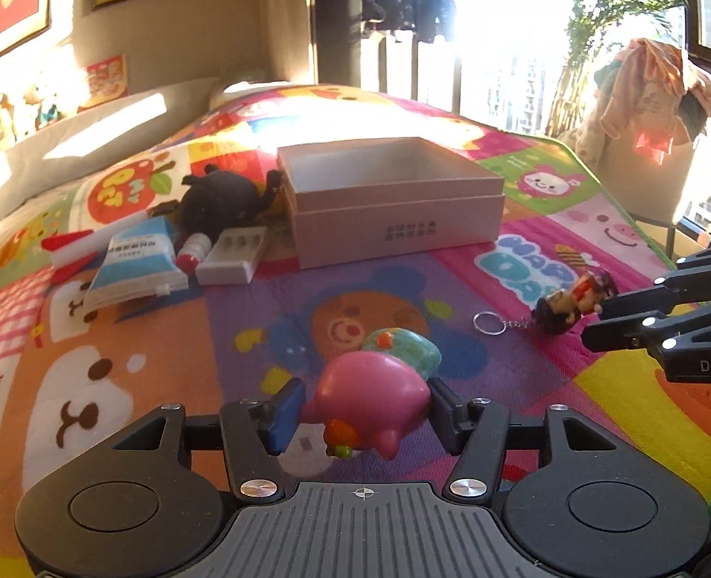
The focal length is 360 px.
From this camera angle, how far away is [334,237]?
285mm

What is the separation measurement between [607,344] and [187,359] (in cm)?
25.0

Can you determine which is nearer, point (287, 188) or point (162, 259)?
point (162, 259)

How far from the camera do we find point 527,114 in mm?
2138

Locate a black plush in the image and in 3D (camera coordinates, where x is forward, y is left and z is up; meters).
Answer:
(220, 200), at (0.316, 0.129, 0.084)

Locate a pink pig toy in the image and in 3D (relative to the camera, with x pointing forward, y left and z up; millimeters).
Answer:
(366,399), at (115, -4, -37)

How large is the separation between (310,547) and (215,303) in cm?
24.4

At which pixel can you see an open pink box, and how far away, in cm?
(394, 223), 29.2 cm

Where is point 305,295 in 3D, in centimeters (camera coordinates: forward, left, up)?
(26.9, 3.8, -0.5)

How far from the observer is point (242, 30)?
3.984ft

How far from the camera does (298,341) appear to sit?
227 millimetres

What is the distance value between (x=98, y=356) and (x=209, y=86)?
135.4 cm

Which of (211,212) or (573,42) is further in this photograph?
(573,42)

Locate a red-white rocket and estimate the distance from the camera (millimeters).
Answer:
(68, 251), 302 millimeters

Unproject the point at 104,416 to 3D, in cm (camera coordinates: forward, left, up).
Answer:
(17.0, 15.7, -7.8)

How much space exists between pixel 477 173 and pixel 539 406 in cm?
24.7

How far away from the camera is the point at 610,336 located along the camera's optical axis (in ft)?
0.477

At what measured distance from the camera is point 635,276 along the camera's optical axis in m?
0.283

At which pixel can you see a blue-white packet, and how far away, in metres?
(134,261), 0.247 metres

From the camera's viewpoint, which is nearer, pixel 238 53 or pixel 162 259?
pixel 162 259

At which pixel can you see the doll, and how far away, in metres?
[571, 301], 0.193 metres

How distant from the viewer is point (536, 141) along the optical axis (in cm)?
59.0

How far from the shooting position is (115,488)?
1.94 inches
